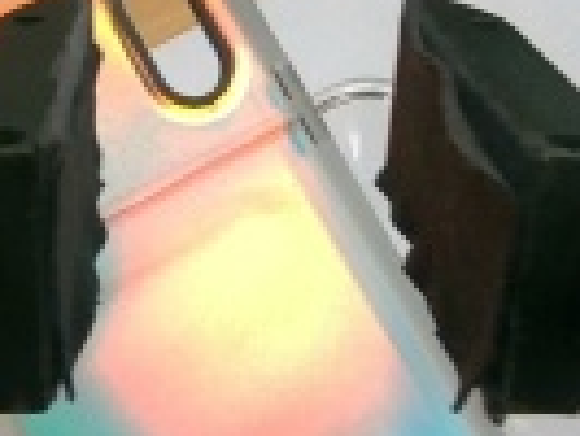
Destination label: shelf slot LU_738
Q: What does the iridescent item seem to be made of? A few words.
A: Shiny plastic, by the look
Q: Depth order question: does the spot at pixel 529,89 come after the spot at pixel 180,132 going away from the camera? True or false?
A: false
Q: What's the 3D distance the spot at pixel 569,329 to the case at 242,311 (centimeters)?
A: ~8.1 cm
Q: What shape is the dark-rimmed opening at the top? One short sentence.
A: It is an elongated opening with a rounded end.
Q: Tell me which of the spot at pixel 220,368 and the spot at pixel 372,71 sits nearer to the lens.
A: the spot at pixel 220,368
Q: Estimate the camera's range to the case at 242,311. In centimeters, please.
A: ~16.5 cm
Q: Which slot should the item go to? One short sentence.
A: It should go to shelf slot LU_738.
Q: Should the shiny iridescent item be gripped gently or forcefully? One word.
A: Gently
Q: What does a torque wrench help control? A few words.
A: How tightly a bolt is turned
